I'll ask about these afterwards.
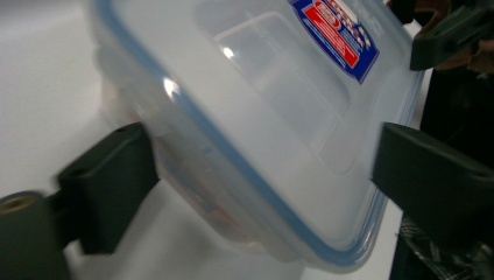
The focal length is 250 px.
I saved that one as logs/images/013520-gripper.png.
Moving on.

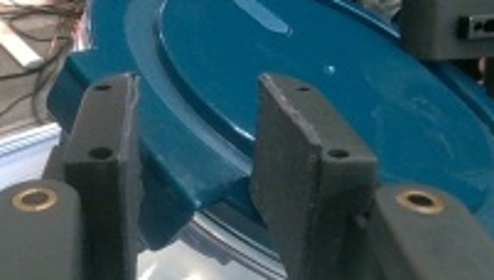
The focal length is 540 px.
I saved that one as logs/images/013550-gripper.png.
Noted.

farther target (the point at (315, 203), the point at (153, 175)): The point at (153, 175).
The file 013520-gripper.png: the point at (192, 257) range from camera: 120 mm.
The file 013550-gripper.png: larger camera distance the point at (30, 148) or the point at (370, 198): The point at (30, 148).
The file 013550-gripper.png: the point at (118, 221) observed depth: 79 mm.
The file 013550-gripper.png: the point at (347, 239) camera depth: 86 mm.
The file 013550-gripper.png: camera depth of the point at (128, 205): 84 mm.
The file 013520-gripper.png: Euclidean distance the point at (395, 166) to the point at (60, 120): 143 mm.
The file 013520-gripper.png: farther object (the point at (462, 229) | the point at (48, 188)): The point at (48, 188).
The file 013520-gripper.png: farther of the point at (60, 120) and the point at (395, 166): The point at (60, 120).
